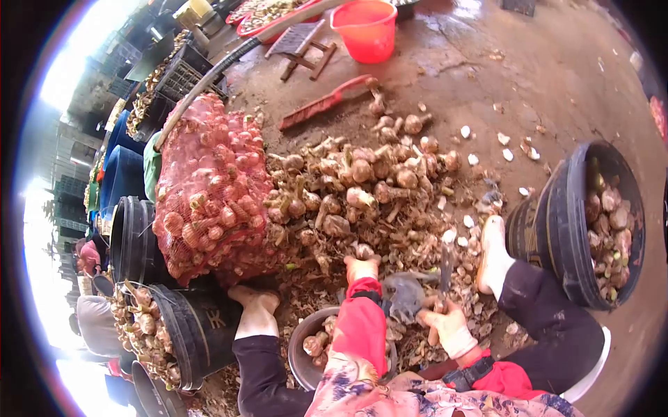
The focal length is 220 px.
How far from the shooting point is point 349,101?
30.98 inches

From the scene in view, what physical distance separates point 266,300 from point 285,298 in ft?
0.28

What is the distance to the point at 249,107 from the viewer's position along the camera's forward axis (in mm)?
986

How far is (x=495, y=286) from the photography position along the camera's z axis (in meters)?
0.45

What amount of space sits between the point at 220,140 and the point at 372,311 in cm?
65.3

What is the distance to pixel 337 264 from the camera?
0.68 meters

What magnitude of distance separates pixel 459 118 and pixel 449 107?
61mm

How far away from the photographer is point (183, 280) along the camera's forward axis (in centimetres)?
51.3

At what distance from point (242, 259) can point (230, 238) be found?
0.464 ft

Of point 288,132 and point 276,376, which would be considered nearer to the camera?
point 276,376

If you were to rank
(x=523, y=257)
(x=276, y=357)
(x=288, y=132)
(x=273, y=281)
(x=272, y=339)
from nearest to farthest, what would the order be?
(x=523, y=257) → (x=276, y=357) → (x=272, y=339) → (x=273, y=281) → (x=288, y=132)

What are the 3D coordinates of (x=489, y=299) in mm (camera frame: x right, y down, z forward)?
(437, 275, 557)

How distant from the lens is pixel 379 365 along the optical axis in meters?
0.30

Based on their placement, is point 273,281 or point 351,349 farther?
point 273,281

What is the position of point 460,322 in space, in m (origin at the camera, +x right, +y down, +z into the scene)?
(0.200, 0.203, 0.334)

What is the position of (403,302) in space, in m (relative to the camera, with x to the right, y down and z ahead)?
(0.140, 0.247, 0.557)

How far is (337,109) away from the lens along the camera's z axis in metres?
0.80

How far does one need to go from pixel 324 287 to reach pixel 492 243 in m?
0.54

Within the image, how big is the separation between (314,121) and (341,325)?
748mm

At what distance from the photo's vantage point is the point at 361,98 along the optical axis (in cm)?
78.2

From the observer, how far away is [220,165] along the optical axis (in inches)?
20.29

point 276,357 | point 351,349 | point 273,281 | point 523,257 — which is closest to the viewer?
point 351,349

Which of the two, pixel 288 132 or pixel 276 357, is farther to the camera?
pixel 288 132
